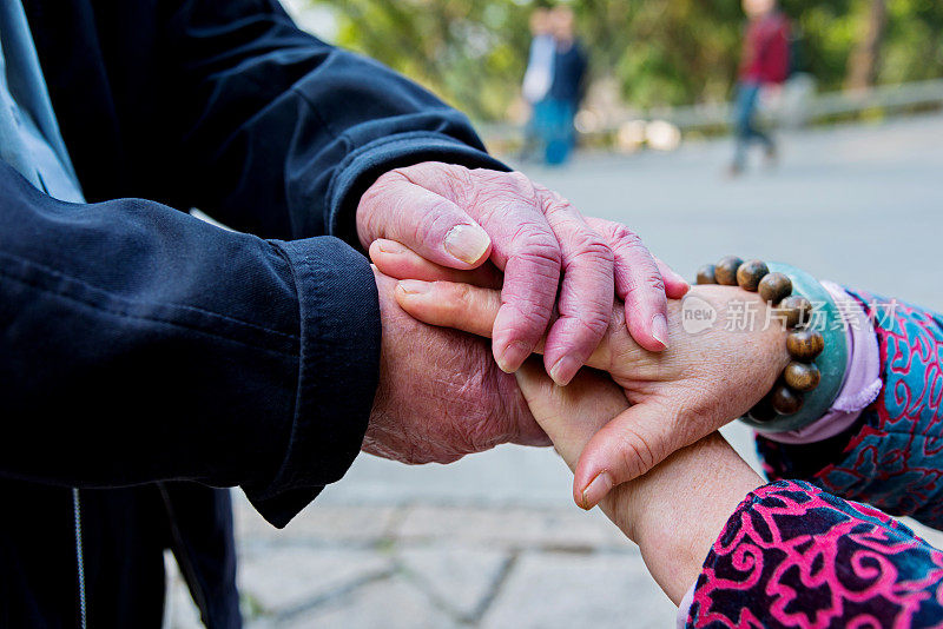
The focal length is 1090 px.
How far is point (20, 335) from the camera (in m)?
0.380
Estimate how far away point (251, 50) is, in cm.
59.7
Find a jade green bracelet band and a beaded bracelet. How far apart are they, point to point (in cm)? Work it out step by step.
Jade green bracelet band: pixel (822, 362), depth ≈ 51.8 cm
Beaded bracelet: pixel (800, 341), depth ≈ 51.3 cm
Gap across the image ≈ 1.5 cm
Depth gap = 51.8 - 51.3 = 0.5 cm
Straight-line distance = √(gap across the image² + depth gap²) = √(1.5² + 0.5²) = 1.6 cm
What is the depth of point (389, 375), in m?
0.462
